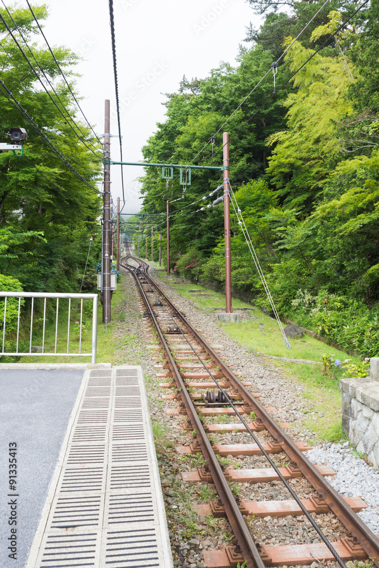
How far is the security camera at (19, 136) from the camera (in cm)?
693.4
